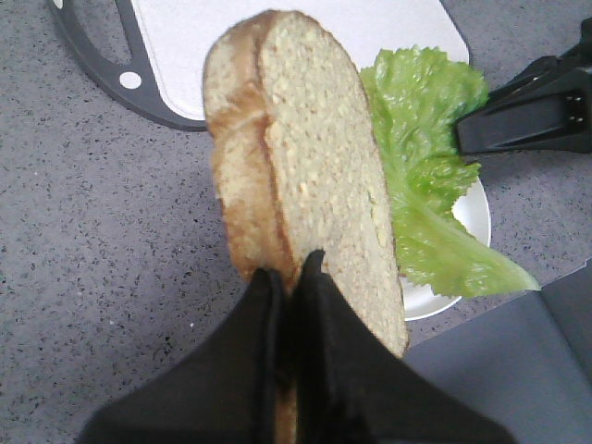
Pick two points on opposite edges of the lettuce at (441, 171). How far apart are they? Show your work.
Physical span: about 15.1 cm
Endpoints: (410, 49), (474, 295)
Span in pixels = sqrt((474 - 410)^2 + (295 - 49)^2) = 254 px
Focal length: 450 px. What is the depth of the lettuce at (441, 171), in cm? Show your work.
Depth = focal length * physical span / span in pixels = 450 * 15.1 / 254 = 26.8 cm
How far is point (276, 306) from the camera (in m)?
0.102
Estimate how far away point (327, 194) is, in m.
0.144
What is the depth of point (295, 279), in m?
0.119
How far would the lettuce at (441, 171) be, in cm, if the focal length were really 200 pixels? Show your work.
Depth = focal length * physical span / span in pixels = 200 * 15.1 / 254 = 11.9 cm
